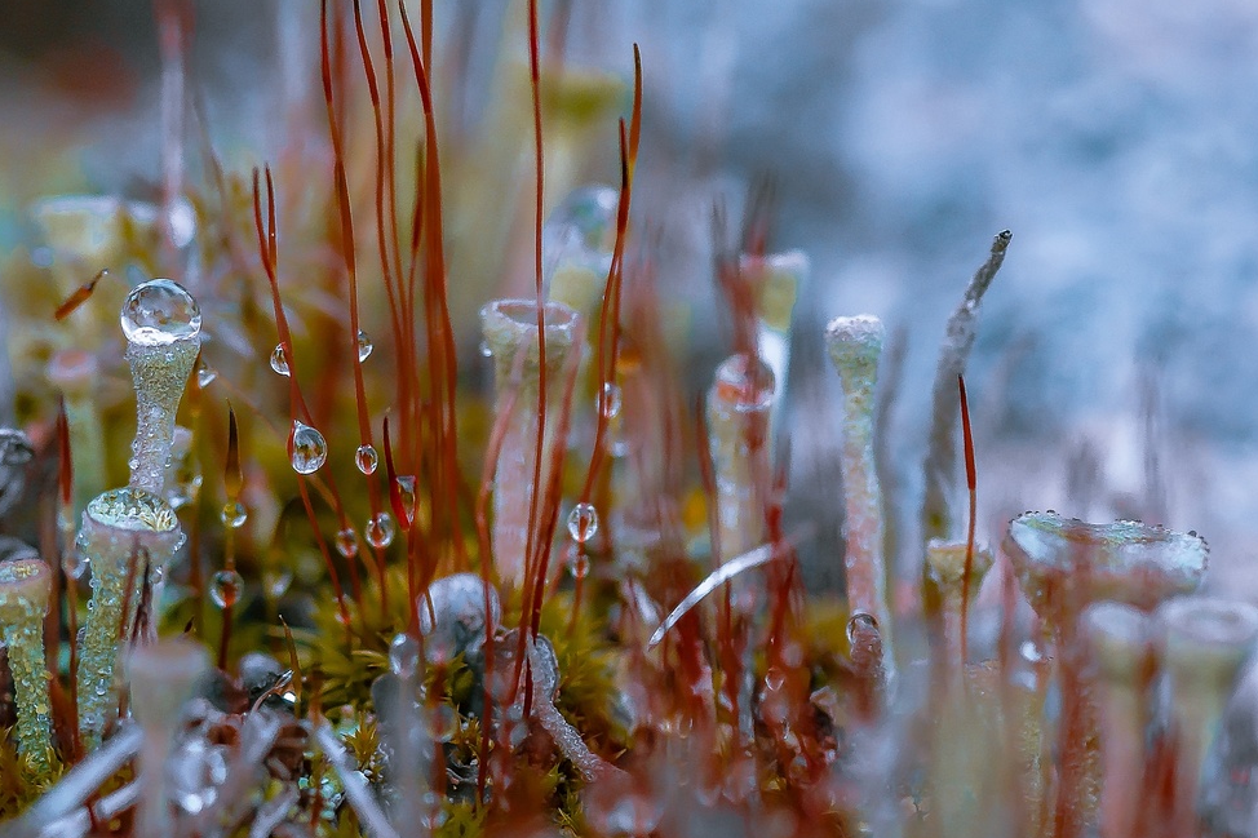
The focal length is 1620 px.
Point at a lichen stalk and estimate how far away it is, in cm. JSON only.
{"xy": [863, 483], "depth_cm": 6.5}
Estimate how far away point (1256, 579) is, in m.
0.09
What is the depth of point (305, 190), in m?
0.10
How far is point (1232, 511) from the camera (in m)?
0.09
